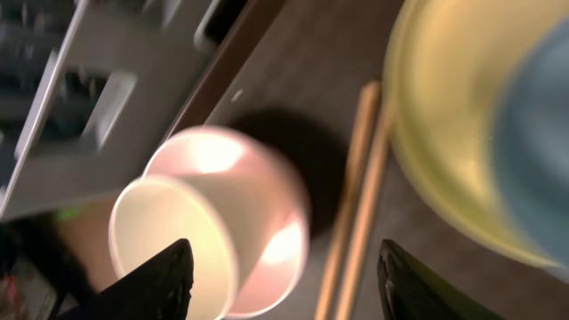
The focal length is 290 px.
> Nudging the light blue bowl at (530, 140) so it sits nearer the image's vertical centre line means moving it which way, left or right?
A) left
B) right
A
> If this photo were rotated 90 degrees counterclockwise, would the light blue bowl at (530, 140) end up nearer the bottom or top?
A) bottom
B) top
B
